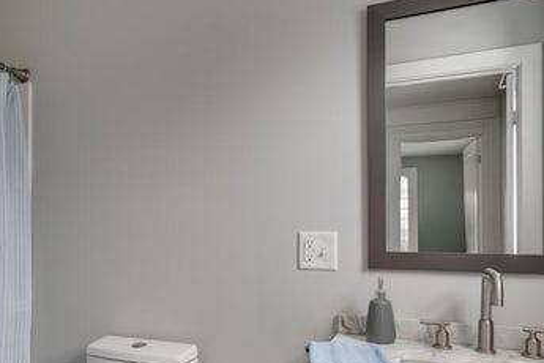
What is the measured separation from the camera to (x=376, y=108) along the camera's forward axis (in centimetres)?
146

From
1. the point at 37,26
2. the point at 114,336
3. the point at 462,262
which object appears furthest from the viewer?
the point at 37,26

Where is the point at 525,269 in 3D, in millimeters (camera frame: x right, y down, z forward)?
(699, 254, 1302)

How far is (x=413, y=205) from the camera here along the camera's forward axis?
1.42 meters

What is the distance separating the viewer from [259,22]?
1605mm

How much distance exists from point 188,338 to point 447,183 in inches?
40.2

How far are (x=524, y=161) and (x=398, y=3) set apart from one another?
0.60m

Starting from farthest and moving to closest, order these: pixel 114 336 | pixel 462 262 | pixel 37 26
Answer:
pixel 37 26, pixel 114 336, pixel 462 262

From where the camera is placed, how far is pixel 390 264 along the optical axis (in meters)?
1.39

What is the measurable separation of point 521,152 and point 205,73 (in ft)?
3.44

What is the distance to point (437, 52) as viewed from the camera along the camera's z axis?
4.79 feet

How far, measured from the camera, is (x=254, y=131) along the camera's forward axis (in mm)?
1558

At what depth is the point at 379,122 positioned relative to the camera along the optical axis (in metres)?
1.45

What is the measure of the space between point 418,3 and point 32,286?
1.82 meters

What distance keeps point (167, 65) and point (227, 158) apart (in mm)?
455

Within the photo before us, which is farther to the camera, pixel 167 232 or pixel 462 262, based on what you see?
pixel 167 232

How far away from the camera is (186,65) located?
5.50 feet

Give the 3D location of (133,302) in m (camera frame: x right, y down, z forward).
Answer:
(-0.55, 0.48, 1.63)

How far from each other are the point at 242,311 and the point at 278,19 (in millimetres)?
1022

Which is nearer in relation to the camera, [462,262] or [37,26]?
[462,262]

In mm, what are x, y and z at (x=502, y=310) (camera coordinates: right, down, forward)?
(644, 373, 1299)

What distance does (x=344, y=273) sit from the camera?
4.68 feet
